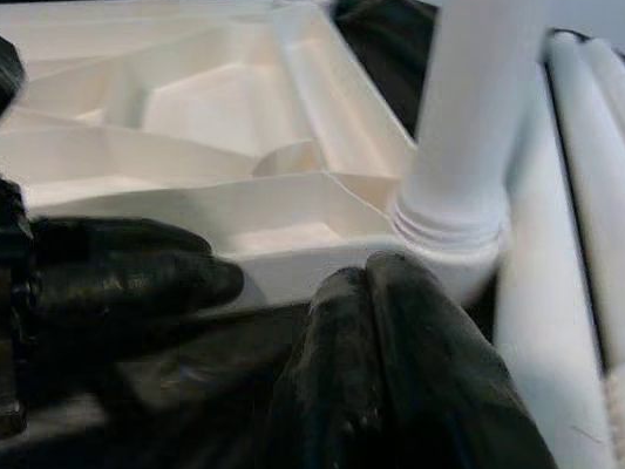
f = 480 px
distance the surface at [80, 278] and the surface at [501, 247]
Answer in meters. 0.137 m.
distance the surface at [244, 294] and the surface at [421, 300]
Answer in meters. 0.121 m.
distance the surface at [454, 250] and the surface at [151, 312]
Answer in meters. 0.102 m.
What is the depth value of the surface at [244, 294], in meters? 0.182 m.
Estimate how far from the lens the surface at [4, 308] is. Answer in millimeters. 117 mm.
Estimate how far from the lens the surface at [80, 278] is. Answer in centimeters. 13.1 cm.
